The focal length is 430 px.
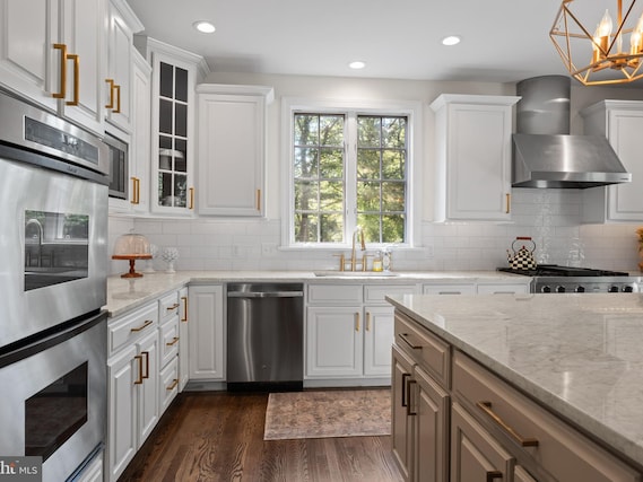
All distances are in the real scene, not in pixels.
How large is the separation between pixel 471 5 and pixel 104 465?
323cm

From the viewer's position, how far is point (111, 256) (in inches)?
123

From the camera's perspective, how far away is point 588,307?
5.41ft

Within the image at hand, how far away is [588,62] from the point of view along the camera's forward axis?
366cm

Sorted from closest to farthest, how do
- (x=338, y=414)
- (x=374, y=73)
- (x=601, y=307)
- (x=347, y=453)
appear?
(x=601, y=307) → (x=347, y=453) → (x=338, y=414) → (x=374, y=73)

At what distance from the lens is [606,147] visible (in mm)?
3713

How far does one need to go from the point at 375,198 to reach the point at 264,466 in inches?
102

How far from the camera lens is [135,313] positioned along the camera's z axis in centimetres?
212

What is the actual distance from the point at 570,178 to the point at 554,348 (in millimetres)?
2993

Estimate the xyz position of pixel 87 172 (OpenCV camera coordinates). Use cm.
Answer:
(-88, -26, 160)

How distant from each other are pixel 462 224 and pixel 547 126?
45.3 inches

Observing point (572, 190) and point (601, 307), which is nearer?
point (601, 307)

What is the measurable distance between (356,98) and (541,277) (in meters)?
2.24

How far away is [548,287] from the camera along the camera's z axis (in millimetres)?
3403

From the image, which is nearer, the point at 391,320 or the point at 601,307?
the point at 601,307

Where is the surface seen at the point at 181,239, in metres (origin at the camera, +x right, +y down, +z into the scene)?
(-1.25, -0.01, 3.81)

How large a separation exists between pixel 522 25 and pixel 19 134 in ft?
10.2

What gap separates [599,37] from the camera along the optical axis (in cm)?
156

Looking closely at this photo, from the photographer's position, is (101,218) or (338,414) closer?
(101,218)

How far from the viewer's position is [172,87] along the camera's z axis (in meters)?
3.33

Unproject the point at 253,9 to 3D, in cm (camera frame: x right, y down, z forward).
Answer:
(-45, -153, 282)

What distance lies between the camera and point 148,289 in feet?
8.25

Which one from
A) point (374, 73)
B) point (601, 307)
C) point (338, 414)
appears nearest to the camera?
point (601, 307)
